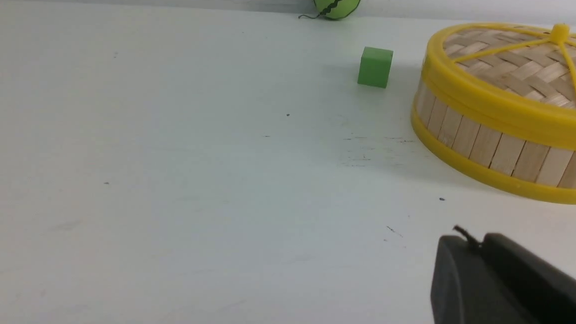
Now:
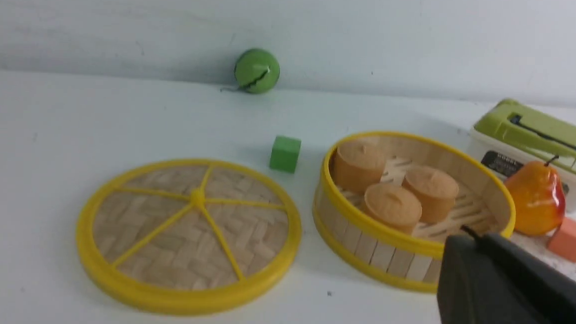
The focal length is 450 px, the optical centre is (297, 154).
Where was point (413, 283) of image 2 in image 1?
[545, 188]
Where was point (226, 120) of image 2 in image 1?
[306, 43]
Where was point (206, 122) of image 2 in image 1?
[285, 44]
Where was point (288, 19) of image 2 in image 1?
out of view
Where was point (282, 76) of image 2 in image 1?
[364, 0]
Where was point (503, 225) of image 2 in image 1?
out of view
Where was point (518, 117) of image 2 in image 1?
out of view
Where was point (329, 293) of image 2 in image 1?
[441, 197]
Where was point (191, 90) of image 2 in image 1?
[268, 18]
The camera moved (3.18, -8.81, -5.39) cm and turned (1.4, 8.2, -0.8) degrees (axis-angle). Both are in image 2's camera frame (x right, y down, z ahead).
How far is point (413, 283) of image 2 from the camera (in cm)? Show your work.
Match in image 1: (545, 188)
Lens distortion: small
Corrected for the turn = (545, 188) rotated by (-1.4, -8.2, 0.8) degrees = (467, 199)
Parallax in y = 199 - 283 = -84 px
Pixels from centre = 199 - 154 = 45 px
Depth = (focal length * move down - pixels from centre * move ahead) / parallax = (450 * (-8.81) - 45 * (-5.39)) / (-84) = (-3964.5 - (-242.55)) / (-84) = -3721.95 / (-84) = 44.3 cm
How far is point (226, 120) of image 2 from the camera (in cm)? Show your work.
Match in image 1: (306, 43)
Lens distortion: small
Corrected for the turn = (306, 43) rotated by (-1.4, -8.2, 0.8) degrees = (243, 54)
Parallax in y = 54 - 120 = -66 px
Pixels from centre = 54 - 154 = -100 px
Depth = (focal length * move down - pixels from centre * move ahead) / parallax = (450 * (-8.81) - (-100) * (-5.39)) / (-66) = (-3964.5 - 539) / (-66) = -4503.5 / (-66) = 68.2 cm
